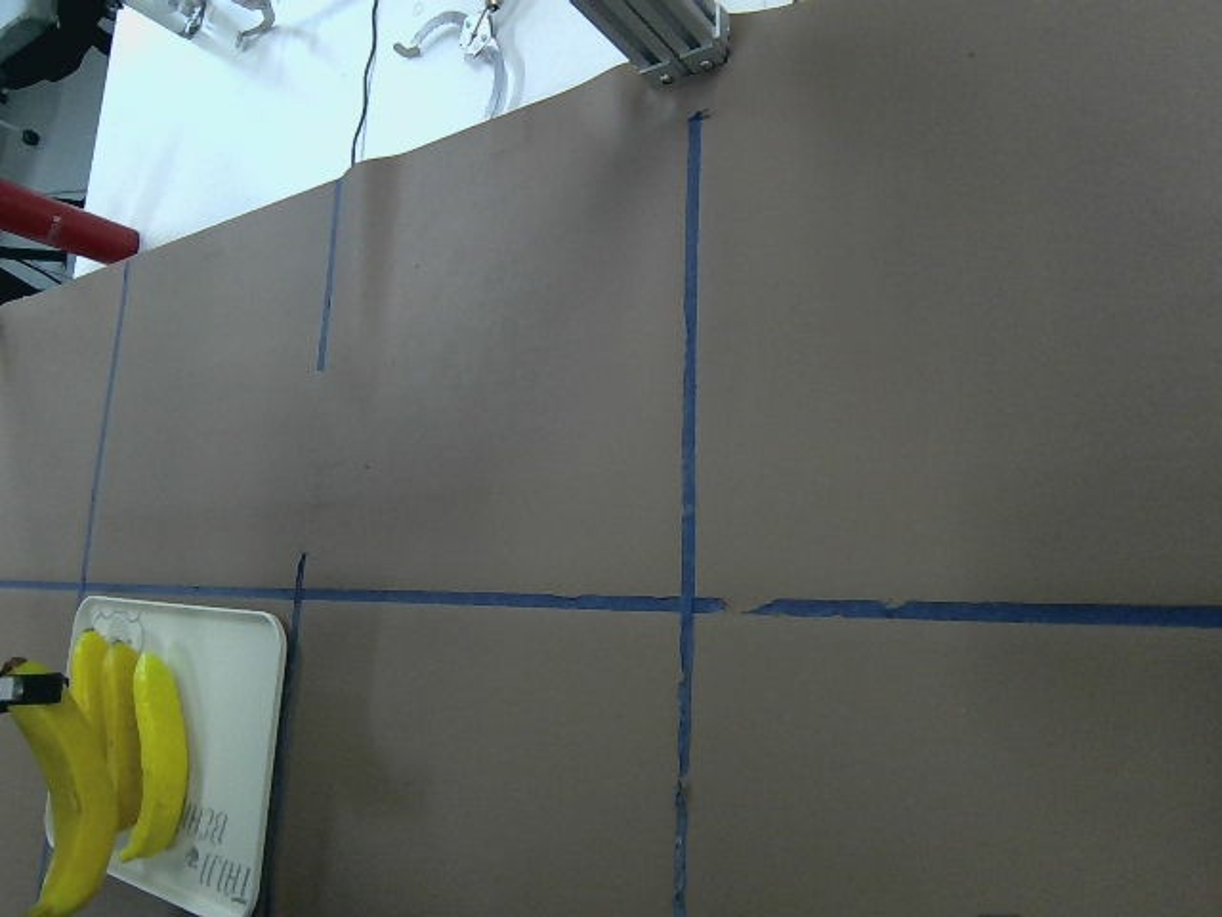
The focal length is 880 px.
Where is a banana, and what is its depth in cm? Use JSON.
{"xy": [159, 707], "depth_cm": 83.8}
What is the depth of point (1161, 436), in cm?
42.9
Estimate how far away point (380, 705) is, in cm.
70.5
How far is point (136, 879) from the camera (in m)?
0.846
